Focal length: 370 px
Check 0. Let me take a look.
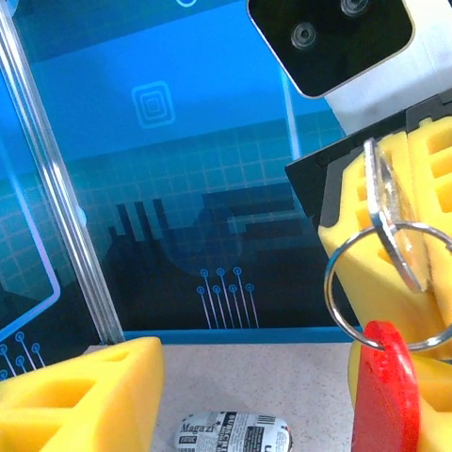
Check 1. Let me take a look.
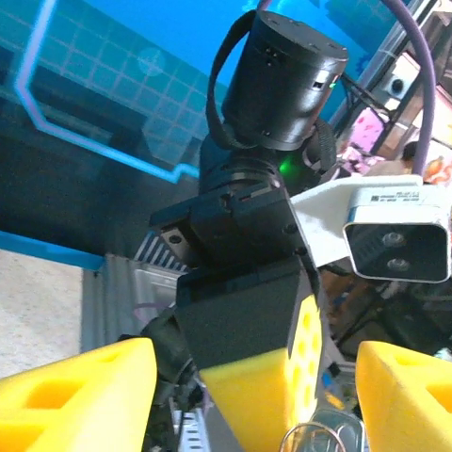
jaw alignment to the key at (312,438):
Right by 0.8 inches / down by 2.2 inches
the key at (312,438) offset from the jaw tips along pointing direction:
0.6 inches
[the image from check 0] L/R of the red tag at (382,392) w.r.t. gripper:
Right
